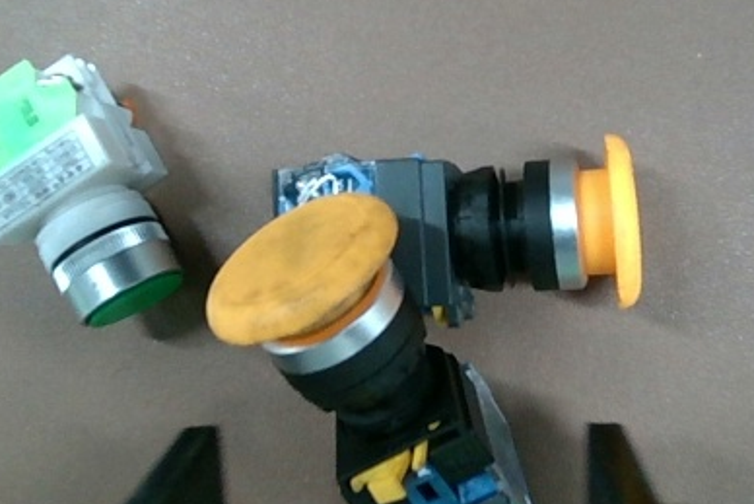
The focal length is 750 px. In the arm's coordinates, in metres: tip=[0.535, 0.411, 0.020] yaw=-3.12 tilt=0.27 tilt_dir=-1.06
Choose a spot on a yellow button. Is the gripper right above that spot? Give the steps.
Yellow button: at (381, 388)
Spot straight below the gripper: (403, 450)
Error right in the image ~ 0.001 m
Error up in the image ~ 0.018 m
Image right, in the arm's axes = (cos(yaw), sin(yaw)) = (cos(-3.12), sin(-3.12)) = (-1.000, -0.022)
Image up, in the arm's axes = (-sin(yaw), cos(yaw)) = (0.022, -1.000)
Move = error right * image right + error up * image up = 0.001 * (-1.000, -0.022) + 0.018 * (0.022, -1.000) = (-0.001, -0.018) m
Goal = tip + move = (0.535, 0.411) + (-0.001, -0.018) = (0.534, 0.393) m
Length of the move = sqrt((-0.001)**2 + (-0.018)**2) = 0.018 m
Lined up (within 0.02 m)? 0.018 < 0.02, so yes
